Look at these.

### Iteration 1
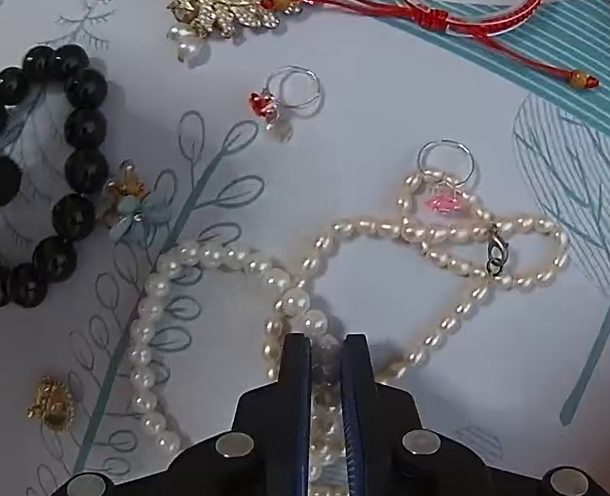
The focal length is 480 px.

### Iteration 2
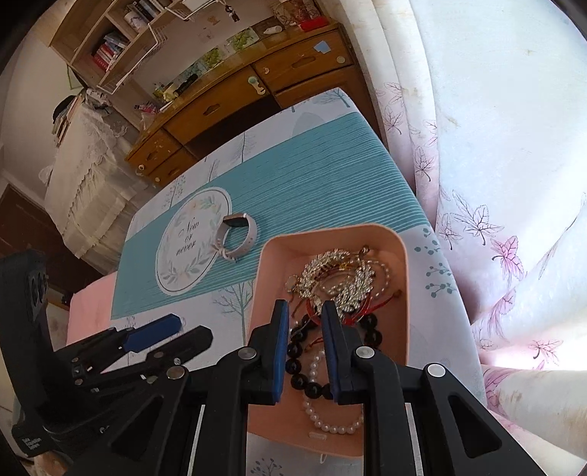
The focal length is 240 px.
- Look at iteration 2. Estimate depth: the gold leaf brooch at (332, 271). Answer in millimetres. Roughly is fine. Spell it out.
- Two hundred six millimetres
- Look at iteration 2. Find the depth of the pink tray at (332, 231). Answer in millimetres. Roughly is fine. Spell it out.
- One hundred ninety-five millimetres
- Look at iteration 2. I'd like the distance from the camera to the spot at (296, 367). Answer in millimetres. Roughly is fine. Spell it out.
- One hundred eighty millimetres
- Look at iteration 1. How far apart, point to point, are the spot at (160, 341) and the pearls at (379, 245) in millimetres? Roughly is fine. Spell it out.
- Seventy-three millimetres
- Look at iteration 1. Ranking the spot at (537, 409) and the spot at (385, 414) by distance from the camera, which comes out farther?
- The spot at (537, 409)
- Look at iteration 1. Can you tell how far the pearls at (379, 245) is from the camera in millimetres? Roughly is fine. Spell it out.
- One hundred thirty-five millimetres
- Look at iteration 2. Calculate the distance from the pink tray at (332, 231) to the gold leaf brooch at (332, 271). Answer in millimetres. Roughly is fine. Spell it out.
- Thirty-seven millimetres
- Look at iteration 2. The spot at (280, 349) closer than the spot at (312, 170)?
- Yes
